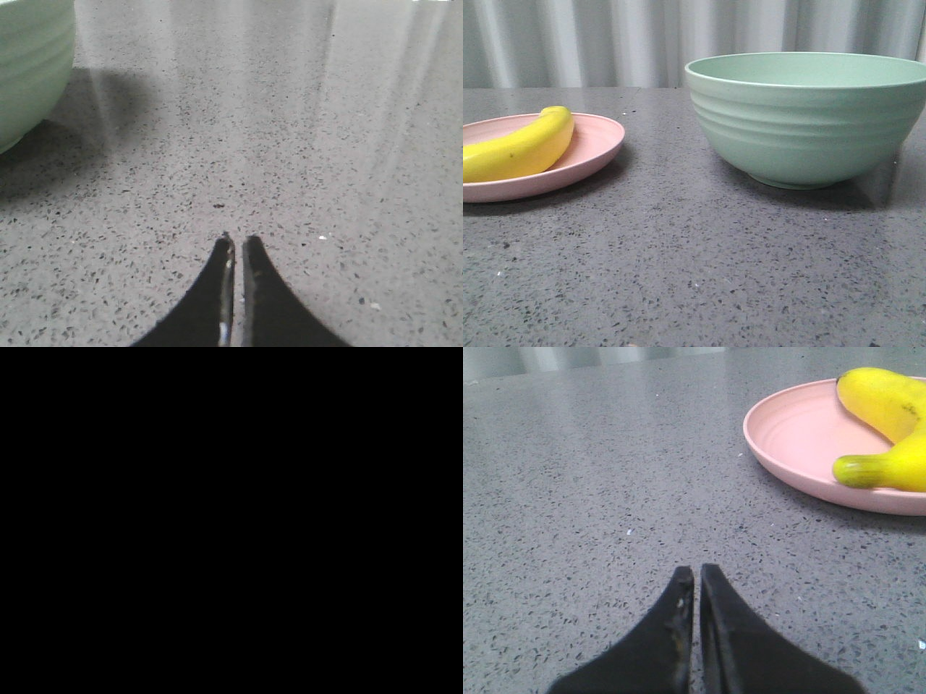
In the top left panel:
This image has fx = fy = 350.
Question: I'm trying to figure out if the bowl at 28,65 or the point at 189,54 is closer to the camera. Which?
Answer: The bowl at 28,65.

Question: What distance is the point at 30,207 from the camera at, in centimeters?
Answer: 18.9 centimeters.

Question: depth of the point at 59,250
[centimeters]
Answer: 16.6 centimeters.

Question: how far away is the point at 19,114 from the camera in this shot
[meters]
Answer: 0.190 meters.

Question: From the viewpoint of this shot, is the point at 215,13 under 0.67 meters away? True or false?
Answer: True.

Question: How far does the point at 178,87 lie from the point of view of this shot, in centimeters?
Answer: 31.1 centimeters.

